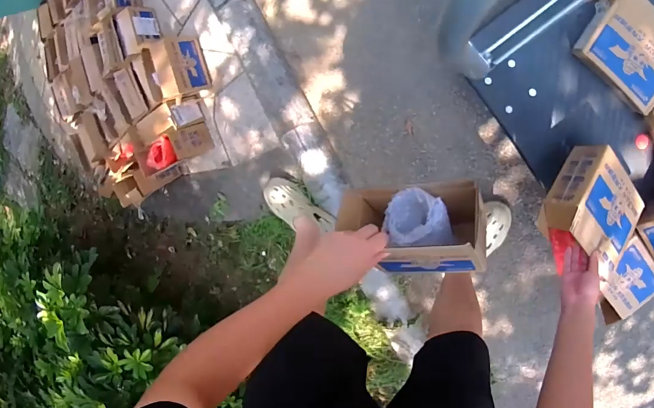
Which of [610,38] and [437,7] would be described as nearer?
[610,38]

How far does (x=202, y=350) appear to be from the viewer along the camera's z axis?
42.7 cm

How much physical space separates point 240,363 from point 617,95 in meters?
0.886

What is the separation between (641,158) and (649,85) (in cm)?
21.6

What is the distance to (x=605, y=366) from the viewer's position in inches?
40.13

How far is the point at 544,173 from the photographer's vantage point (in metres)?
0.771

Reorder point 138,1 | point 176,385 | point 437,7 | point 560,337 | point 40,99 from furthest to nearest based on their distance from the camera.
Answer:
point 40,99 → point 138,1 → point 437,7 → point 560,337 → point 176,385

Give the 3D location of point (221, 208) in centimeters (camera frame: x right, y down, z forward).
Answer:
(-39.8, 1.9, 137.9)

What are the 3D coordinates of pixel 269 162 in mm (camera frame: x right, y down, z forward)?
(-193, -136, 1234)

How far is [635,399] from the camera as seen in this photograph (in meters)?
1.004

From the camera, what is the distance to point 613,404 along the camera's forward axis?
1.055 m

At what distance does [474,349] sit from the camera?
24.56 inches

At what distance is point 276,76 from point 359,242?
0.772 meters

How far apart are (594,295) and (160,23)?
152.8cm

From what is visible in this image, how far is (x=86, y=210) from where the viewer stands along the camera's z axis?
71.05 inches

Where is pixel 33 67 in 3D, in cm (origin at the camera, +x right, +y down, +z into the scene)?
(-179.5, -81.5, 163.6)

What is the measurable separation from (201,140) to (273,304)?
0.899 m

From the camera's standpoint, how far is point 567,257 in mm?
599

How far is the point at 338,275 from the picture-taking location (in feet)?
1.683

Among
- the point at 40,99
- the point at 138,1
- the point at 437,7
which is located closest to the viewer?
the point at 437,7

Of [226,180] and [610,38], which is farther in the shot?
[226,180]

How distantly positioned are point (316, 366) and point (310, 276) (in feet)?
0.771

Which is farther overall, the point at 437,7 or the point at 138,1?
the point at 138,1
